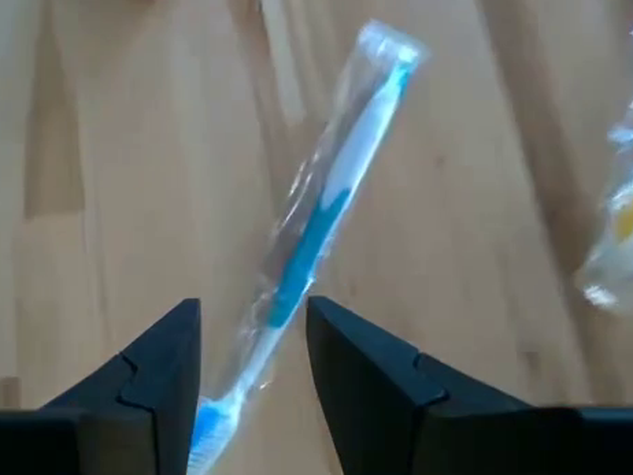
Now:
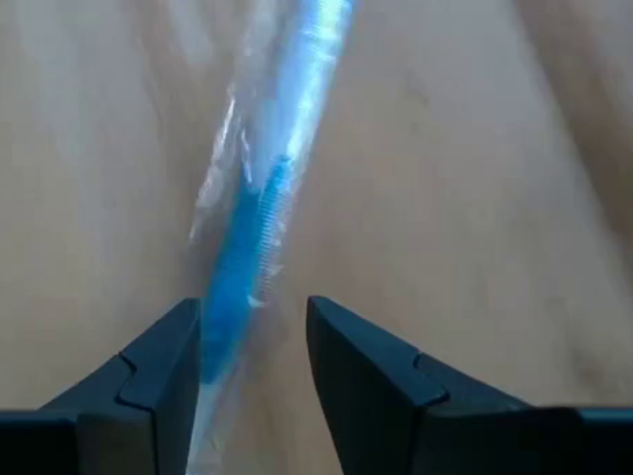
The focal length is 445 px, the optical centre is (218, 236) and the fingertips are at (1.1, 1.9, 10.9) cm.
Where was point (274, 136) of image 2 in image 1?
[339, 176]
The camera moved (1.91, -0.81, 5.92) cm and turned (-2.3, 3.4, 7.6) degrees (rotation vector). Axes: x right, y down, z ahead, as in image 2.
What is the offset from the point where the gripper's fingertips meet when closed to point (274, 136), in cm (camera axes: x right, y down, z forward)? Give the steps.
Same point in image 1: (339, 176)
Lens distortion: small
Without the rotation = (339, 176) rotated by (2.3, -3.4, -7.6) degrees = (302, 145)
Shift in x = 302 − 274 = 28 px
Pixels from centre = 302 − 218 = 84 px
Depth = (focal length × move right − pixels from centre × move ahead) / shift = (445 × 1.91 − 84 × 5.92) / 28 = (849.95 − 497.28) / 28 = 352.67 / 28 = 12.6 cm
Right of the camera = (x − centre x) × depth / focal length = (274 − 218) × 12.6 / 445 = 1.6 cm
Down from the camera = (y − centre y) × depth / focal length = (136 − 236) × 12.6 / 445 = -2.8 cm
Offset = (right, down, depth) − fingertips = (1.6, -2.8, 12.6) − (1.1, 1.9, 10.9) = (0.5, -4.7, 1.7) cm
Would closing now pinch that exact spot? no
